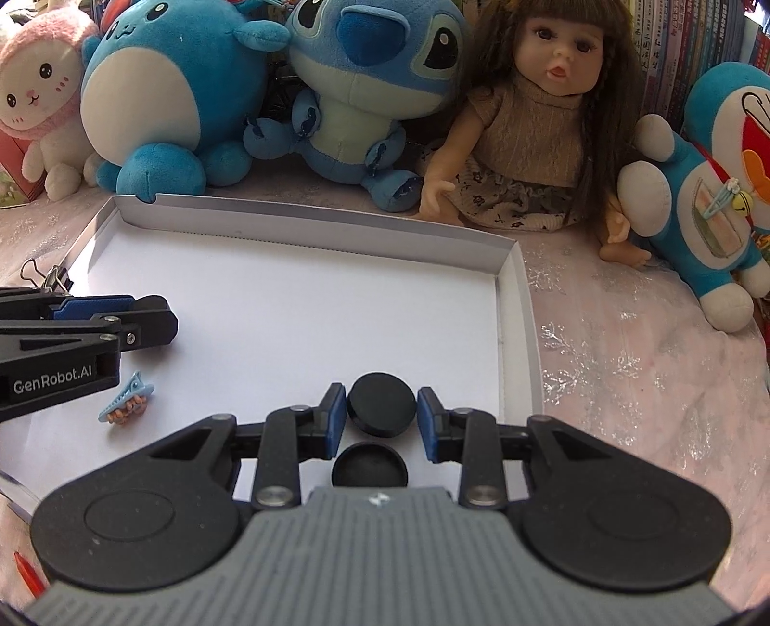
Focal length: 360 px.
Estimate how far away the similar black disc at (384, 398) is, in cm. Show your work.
Real span ≈ 2.9 cm
Edge pixels: (367, 433), (396, 376)
Span in pixels = √((396 − 367)² + (433 − 376)²) = 64 px
Depth = focal length × real span / span in pixels = 360 × 2.9 / 64 = 16.3 cm
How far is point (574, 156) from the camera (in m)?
0.235
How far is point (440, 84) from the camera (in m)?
0.218
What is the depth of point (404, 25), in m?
0.175
